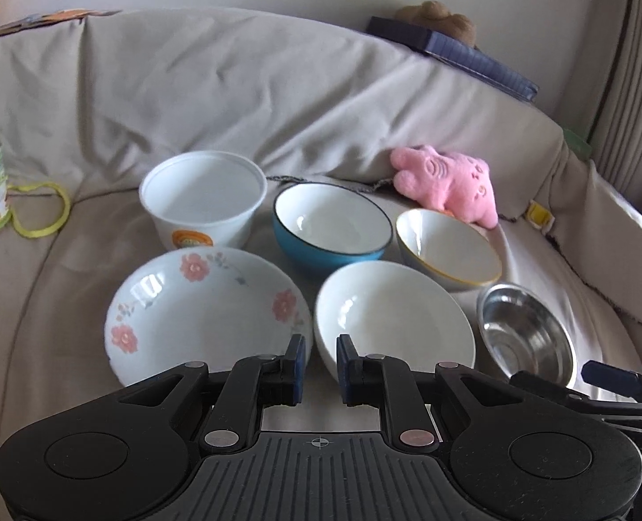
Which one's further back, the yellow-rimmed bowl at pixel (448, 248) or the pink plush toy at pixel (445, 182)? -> The pink plush toy.
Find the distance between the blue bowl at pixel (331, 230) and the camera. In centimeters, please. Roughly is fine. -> 43 centimeters.
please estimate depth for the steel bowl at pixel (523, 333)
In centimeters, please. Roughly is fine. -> 38 centimeters.
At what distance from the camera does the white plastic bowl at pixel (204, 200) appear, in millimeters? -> 405 millimeters.
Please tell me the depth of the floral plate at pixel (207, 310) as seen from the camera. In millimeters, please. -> 318 millimeters.
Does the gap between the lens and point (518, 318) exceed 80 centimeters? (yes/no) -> No.
